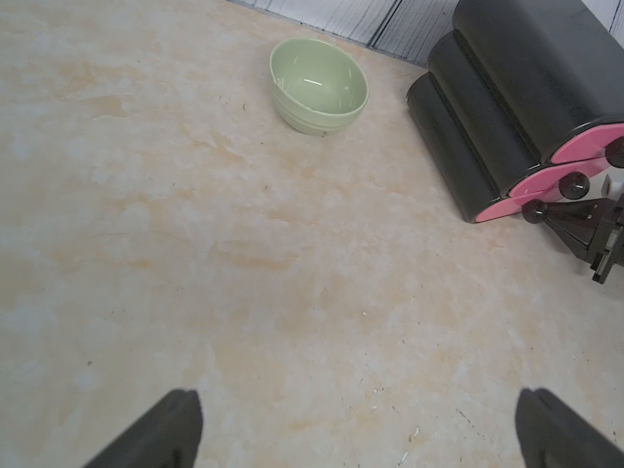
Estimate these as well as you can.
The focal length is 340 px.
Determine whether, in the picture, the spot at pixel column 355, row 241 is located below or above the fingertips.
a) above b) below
a
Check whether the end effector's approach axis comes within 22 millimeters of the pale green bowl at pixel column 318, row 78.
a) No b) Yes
a
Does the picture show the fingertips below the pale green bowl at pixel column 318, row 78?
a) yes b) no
a
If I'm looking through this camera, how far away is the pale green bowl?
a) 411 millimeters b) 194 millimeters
a
